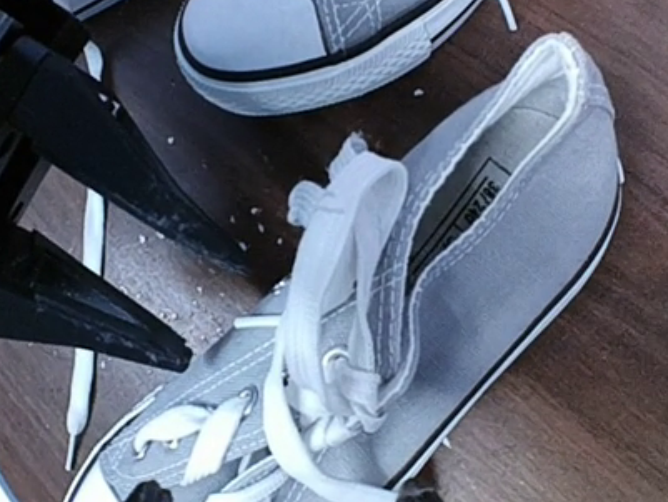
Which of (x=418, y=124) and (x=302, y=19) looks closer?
(x=302, y=19)

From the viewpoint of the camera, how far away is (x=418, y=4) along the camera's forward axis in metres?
0.177

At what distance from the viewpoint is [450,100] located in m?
0.202

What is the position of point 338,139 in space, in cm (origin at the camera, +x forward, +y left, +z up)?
(21.4, -0.2, 4.3)

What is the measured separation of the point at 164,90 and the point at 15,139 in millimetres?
116

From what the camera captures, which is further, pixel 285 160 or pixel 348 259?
pixel 285 160

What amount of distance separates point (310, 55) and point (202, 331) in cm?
11.5

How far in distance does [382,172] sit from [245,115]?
0.352 feet

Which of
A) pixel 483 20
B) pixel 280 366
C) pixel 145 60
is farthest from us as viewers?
pixel 145 60

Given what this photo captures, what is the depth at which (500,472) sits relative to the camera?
18.2cm

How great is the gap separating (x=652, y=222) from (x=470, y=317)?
0.262ft

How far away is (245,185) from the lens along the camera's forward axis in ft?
0.734

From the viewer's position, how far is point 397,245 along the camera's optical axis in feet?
0.423

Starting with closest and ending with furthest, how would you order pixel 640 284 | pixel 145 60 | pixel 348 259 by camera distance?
pixel 348 259 → pixel 640 284 → pixel 145 60

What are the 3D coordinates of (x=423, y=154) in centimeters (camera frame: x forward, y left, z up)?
(13.7, -2.2, 2.3)

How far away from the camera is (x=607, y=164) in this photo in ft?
0.469

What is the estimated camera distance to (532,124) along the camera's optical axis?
13.5 centimetres

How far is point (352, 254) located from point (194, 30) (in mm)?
120

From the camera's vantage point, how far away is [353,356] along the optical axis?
0.128 metres

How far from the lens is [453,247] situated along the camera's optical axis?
14.7cm

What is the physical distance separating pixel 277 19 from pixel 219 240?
0.261 feet

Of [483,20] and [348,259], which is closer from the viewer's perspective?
[348,259]

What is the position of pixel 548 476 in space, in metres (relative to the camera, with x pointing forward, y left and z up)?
(0.176, -0.075, -0.078)
